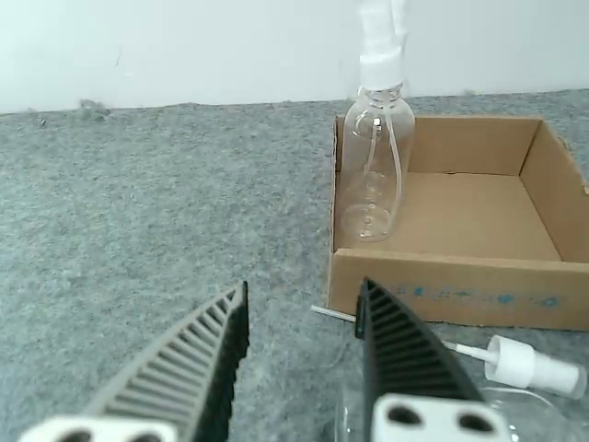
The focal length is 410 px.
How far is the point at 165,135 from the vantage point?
492mm

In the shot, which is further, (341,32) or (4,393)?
(341,32)

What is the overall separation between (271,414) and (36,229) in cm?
28.9

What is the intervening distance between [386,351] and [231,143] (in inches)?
15.86

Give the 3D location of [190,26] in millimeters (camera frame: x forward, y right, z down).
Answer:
(509, -125, -243)

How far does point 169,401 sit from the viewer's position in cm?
7.9

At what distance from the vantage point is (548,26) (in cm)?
47.8

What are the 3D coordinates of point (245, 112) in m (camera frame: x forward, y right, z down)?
(0.521, -0.060, -0.141)

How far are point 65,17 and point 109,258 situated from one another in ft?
1.124

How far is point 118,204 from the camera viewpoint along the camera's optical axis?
40.1 cm

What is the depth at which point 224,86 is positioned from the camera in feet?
1.838

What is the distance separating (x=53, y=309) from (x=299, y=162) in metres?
0.258

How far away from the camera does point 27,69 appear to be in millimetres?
547

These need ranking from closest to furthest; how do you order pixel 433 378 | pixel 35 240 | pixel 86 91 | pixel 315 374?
pixel 433 378 < pixel 315 374 < pixel 35 240 < pixel 86 91

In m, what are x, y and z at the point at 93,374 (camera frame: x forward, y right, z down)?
(0.267, -0.128, 0.096)

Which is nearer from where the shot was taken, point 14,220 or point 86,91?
point 14,220

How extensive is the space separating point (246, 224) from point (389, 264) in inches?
6.60

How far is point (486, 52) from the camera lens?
0.509 m

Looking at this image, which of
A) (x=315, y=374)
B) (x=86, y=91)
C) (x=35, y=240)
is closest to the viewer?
(x=315, y=374)

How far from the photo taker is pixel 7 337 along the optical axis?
299mm

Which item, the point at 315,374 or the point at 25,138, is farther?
the point at 25,138

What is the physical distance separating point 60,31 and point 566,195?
22.68 inches

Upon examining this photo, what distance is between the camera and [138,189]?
1.370ft
